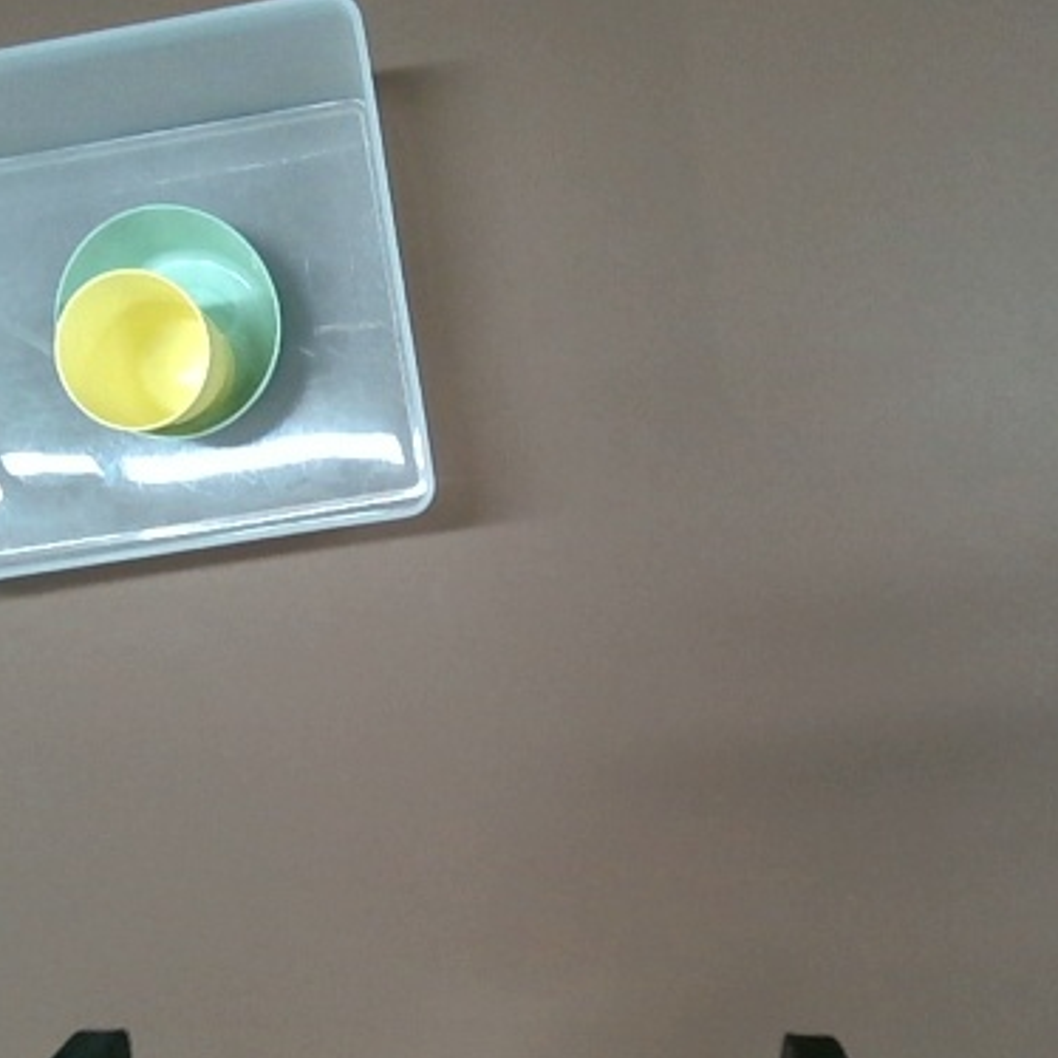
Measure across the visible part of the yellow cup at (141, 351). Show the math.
Real span ≈ 7.7 cm
Opposite edges: (84, 409), (192, 301)
Apparent span = √((192 − 84)² + (409 − 301)²) = 153 px
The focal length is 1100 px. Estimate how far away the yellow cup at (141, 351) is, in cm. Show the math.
Distance = focal length × real span / apparent span = 1100 × 7.7 / 153 = 55.4 cm
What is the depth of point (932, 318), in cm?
60.8
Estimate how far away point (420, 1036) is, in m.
0.677
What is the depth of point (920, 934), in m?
0.663
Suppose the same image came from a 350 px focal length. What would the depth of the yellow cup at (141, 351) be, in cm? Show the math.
Distance = focal length × real span / apparent span = 350 × 7.7 / 153 = 17.6 cm
